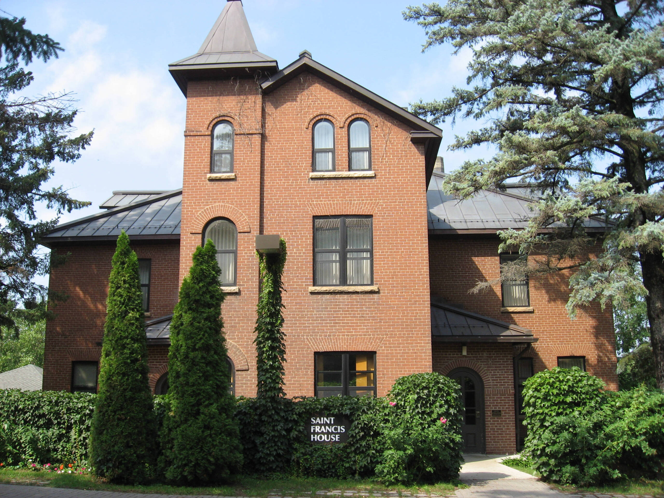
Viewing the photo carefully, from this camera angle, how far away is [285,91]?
16.8 meters

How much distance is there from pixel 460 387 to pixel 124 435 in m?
7.34

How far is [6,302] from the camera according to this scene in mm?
18359

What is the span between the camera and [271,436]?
485 inches

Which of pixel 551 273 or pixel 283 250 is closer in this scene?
pixel 283 250

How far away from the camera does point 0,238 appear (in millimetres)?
17594

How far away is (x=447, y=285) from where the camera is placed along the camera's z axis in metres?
19.3

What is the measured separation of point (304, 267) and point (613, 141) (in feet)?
28.8

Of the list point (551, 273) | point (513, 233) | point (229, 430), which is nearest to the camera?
point (229, 430)

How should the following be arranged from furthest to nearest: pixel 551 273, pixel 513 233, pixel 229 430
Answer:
pixel 551 273 > pixel 513 233 > pixel 229 430

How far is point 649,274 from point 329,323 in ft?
27.6

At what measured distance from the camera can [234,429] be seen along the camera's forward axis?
11508 millimetres

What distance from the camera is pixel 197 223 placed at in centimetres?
1622

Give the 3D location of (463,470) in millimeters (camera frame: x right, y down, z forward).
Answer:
(3089, 5216, 14211)

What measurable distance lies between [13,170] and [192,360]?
10323mm

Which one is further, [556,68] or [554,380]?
[556,68]

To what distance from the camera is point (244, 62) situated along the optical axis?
16.3m

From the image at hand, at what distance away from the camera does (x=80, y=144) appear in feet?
62.3

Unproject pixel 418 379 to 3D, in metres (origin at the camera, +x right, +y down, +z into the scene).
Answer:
(1.85, 2.79, 12.89)

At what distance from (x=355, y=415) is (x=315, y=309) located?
12.3ft

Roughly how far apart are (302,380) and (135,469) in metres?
5.13

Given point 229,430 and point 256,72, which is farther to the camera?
point 256,72

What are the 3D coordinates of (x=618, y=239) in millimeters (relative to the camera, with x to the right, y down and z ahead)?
(6982, -237, 14688)
